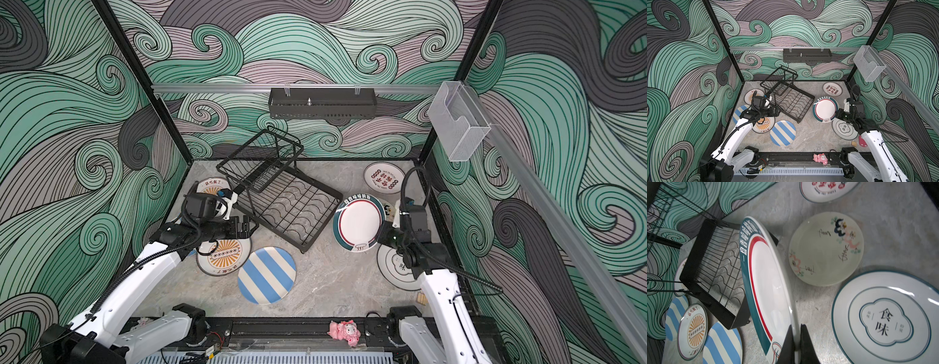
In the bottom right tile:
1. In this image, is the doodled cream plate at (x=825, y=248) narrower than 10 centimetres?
No.
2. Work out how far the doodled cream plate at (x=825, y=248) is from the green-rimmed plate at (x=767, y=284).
19.6 centimetres.
